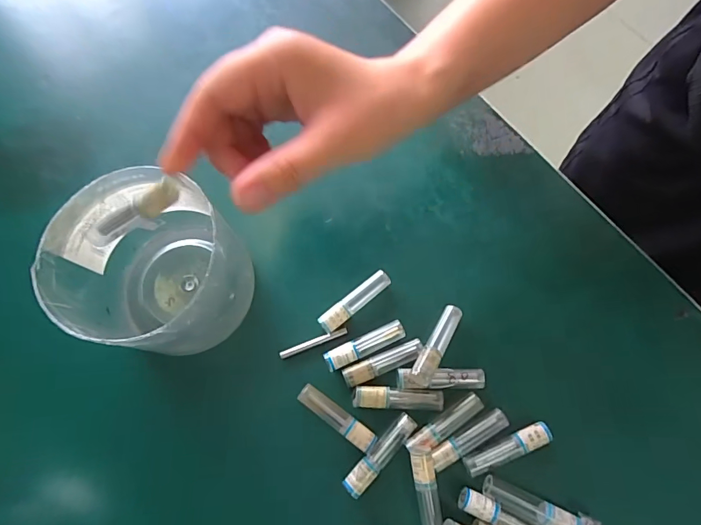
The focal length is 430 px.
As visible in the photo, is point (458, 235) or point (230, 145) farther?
point (458, 235)

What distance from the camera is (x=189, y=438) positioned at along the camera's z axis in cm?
34.6

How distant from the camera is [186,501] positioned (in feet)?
1.06

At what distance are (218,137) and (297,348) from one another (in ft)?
0.51

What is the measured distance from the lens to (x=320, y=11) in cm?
39.3

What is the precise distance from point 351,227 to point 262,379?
0.488ft

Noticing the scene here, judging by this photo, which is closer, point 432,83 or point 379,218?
point 432,83

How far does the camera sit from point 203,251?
1.043 ft

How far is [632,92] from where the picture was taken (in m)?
0.44

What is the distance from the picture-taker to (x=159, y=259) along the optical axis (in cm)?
31.0

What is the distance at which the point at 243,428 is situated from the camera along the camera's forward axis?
0.35 meters

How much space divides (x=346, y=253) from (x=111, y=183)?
0.525 feet

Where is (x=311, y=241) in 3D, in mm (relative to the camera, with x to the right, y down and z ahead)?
(-29, -16, 322)

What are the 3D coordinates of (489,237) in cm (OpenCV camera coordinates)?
(10.5, -1.9, 32.7)

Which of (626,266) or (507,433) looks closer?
(507,433)

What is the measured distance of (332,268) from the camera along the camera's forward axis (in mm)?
322

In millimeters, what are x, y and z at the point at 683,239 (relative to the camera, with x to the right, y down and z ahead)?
(350, -24, 457)

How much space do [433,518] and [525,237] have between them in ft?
0.67

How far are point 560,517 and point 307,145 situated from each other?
263 millimetres

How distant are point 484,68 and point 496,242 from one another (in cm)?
13.4

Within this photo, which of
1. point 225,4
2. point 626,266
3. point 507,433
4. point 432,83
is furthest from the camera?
point 225,4

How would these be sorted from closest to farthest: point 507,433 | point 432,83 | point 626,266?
point 432,83 → point 507,433 → point 626,266

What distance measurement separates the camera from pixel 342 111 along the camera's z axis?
193 millimetres
